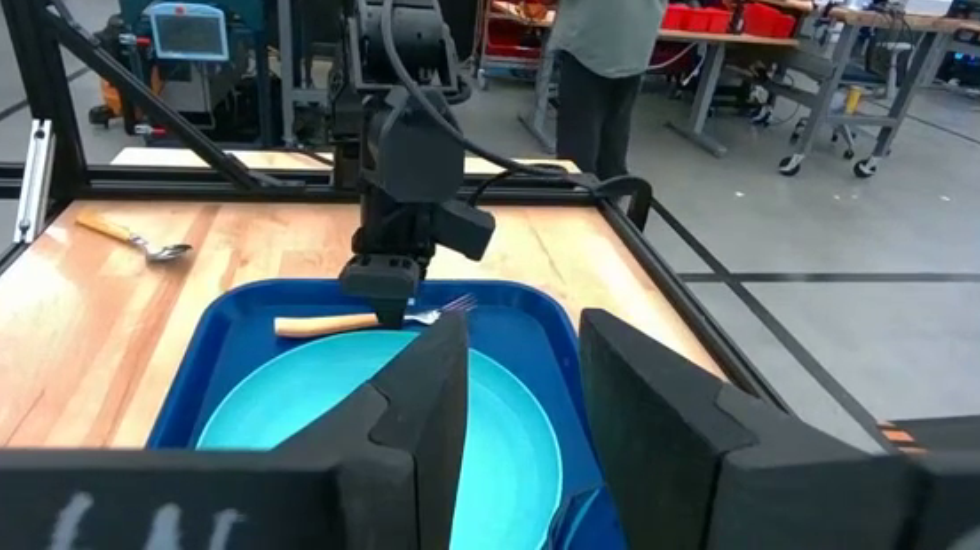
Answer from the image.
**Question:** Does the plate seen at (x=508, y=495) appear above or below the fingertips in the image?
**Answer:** below

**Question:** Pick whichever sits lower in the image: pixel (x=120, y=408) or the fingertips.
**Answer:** pixel (x=120, y=408)

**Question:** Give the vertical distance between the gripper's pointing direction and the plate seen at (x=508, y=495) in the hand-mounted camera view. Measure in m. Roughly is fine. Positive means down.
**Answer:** 0.25

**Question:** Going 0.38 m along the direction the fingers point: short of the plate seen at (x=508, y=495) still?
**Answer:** nope

